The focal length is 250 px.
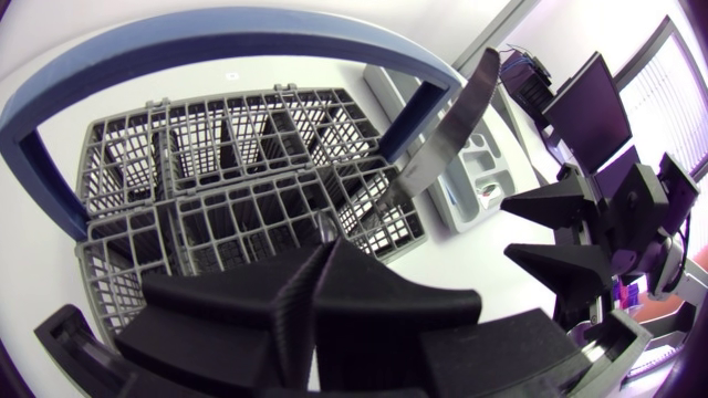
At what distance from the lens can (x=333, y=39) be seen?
0.064m

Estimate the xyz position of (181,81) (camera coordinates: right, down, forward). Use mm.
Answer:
(-232, -142, 285)

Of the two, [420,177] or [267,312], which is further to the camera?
[420,177]

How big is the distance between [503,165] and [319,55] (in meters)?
0.539

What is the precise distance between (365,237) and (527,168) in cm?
77.0

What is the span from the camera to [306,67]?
0.405 meters

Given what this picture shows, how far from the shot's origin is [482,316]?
11.98 inches

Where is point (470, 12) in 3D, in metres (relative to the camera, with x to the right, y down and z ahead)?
(0.552, -0.729, 0.807)

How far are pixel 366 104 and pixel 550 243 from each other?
2.100 feet

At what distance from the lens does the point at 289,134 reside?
167mm

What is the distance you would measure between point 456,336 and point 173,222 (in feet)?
0.447

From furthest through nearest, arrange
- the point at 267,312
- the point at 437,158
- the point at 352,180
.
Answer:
the point at 352,180 > the point at 437,158 > the point at 267,312

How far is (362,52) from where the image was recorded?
7.3 centimetres

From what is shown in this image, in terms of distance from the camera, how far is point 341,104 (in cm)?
19.8

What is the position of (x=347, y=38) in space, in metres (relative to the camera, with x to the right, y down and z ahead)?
(0.001, -0.043, 0.067)

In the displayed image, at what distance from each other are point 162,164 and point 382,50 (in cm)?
13.6

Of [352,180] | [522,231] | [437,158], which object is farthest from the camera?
[522,231]

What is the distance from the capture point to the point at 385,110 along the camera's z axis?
42.3 centimetres

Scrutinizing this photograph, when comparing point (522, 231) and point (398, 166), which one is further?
point (522, 231)

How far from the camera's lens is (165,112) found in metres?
0.135

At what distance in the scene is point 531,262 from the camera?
125 millimetres

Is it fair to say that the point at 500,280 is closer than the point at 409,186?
No

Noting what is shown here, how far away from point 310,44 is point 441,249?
33.8cm
